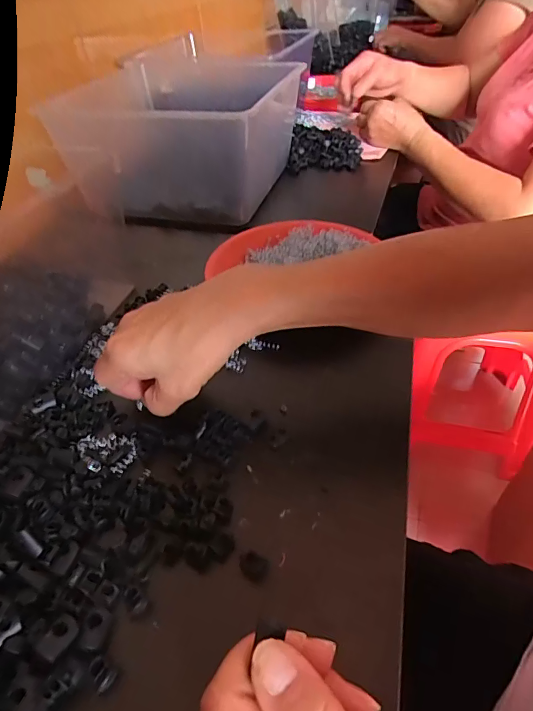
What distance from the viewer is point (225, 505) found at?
27.6 cm

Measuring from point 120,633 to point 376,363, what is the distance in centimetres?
27.7

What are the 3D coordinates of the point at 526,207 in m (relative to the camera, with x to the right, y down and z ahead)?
(0.377, -0.215, 0.619)

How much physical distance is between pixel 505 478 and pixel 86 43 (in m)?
1.564

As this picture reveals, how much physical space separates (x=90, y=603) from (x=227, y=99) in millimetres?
813

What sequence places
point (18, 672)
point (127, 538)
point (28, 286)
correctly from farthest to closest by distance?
point (28, 286)
point (127, 538)
point (18, 672)

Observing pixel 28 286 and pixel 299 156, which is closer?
pixel 28 286

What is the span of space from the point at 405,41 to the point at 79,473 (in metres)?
1.749

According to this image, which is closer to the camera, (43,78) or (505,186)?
(505,186)

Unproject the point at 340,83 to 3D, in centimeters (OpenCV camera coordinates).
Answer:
(14.6, -53.3, 83.9)

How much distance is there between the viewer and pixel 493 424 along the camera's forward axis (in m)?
1.244

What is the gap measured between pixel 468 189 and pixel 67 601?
71.2 centimetres

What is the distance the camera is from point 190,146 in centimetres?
51.3

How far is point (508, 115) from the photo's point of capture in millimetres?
671

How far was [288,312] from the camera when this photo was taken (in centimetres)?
27.0

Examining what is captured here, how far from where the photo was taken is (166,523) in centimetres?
26.5

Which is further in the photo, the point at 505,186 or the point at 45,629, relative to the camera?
the point at 505,186

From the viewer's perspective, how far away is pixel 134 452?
0.311 m

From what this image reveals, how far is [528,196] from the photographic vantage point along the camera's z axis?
61.3 cm

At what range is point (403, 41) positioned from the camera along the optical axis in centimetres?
146.5

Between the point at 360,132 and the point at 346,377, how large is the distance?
595 mm

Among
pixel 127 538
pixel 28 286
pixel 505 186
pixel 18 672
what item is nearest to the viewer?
pixel 18 672

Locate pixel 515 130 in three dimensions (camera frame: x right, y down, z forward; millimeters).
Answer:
(385, -347, 660)
